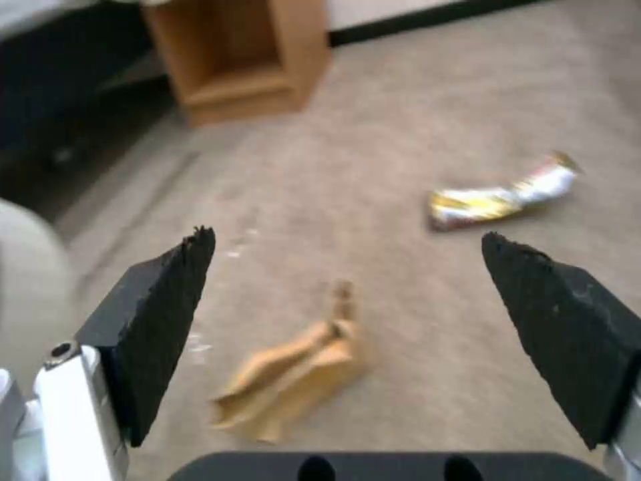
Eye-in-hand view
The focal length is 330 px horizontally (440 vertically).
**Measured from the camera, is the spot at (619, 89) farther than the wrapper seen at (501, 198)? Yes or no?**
Yes.

